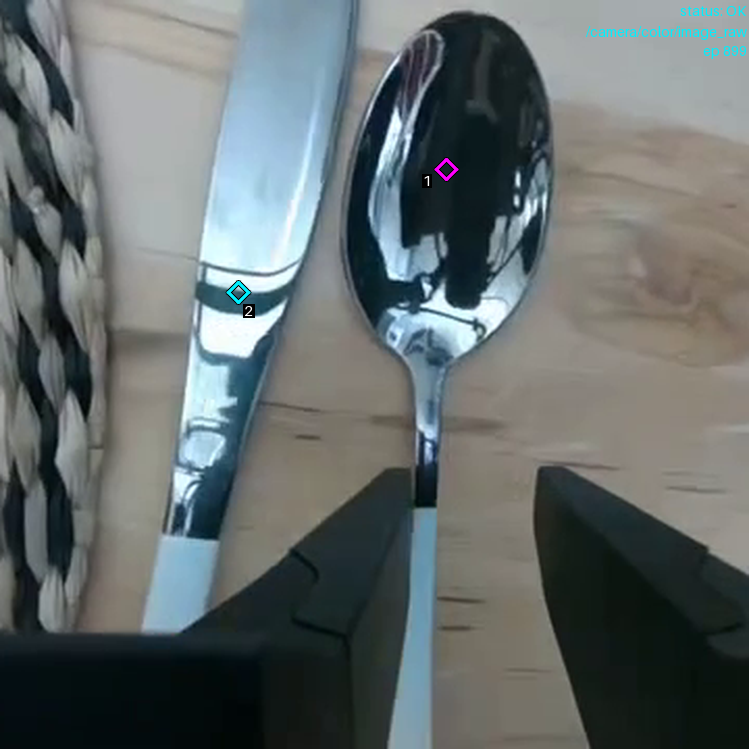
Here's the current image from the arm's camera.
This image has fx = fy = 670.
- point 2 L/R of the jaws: Left.
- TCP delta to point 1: 0.4cm to the left / 4.9cm up / 2.4cm forward.
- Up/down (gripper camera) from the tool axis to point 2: Up.
